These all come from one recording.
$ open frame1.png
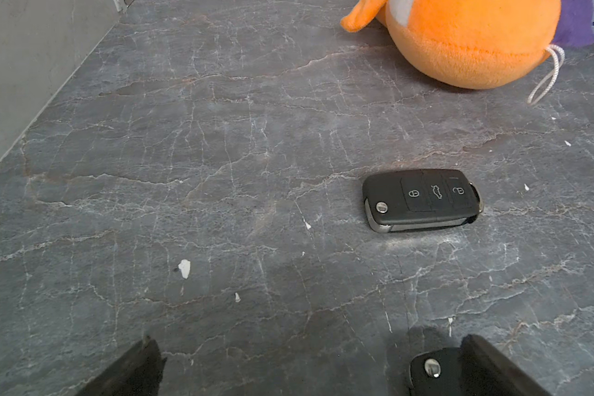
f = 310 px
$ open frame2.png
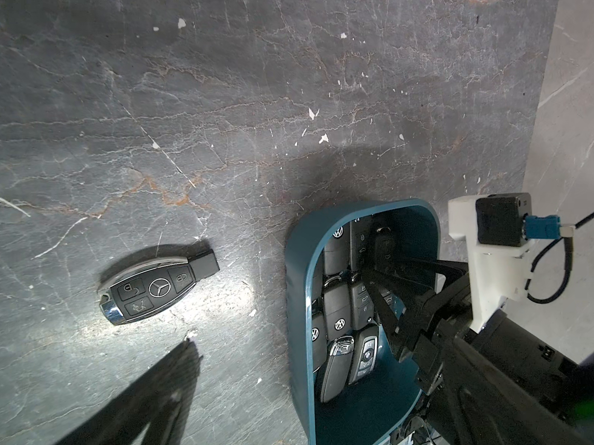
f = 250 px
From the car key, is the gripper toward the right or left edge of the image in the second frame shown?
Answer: right
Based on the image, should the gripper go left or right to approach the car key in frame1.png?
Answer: right
